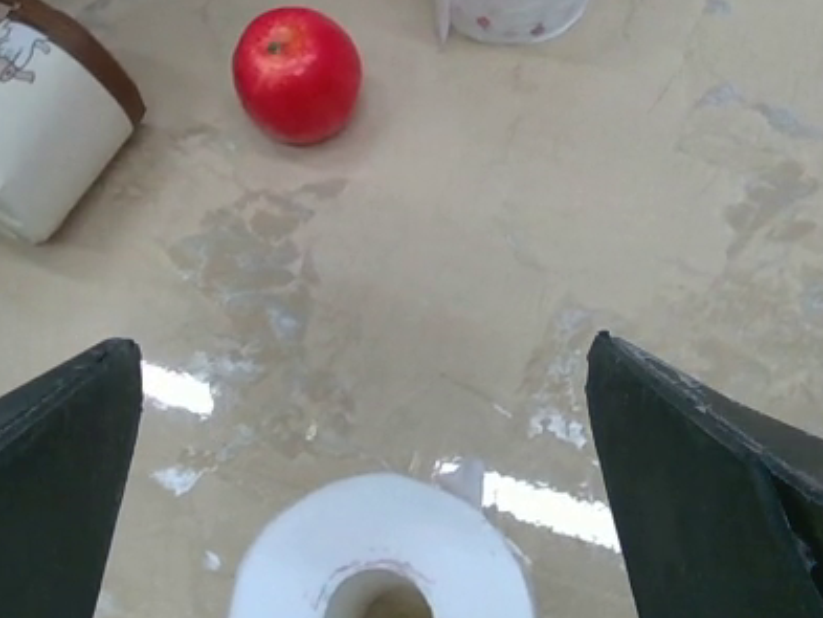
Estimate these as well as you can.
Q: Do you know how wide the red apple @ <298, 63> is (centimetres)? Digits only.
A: 7.3
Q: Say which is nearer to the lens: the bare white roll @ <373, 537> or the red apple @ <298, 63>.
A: bare white roll
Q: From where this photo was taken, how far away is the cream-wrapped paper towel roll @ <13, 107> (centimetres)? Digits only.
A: 44.4
